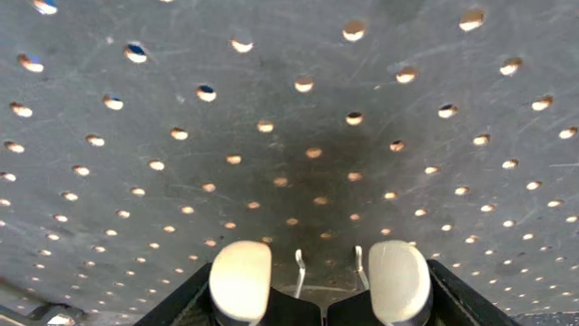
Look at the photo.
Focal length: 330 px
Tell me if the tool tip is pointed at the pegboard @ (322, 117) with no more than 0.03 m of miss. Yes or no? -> No.
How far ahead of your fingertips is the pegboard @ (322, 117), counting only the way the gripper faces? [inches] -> Looking down the gripper's axis, the fingertips are behind the pegboard @ (322, 117) by 0.7 in.
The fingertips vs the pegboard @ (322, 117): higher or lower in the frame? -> The fingertips are lower in the frame.
